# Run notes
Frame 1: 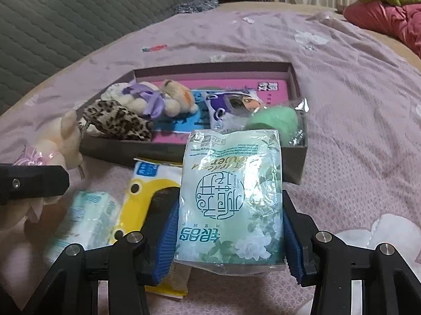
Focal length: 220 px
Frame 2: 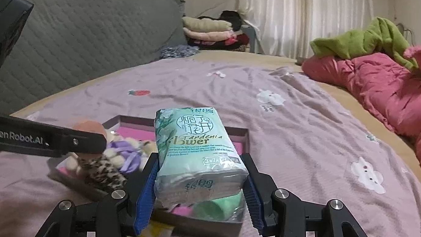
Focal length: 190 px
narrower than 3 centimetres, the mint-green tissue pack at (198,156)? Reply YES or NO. NO.
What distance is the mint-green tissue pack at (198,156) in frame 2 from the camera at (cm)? About 9.9 centimetres.
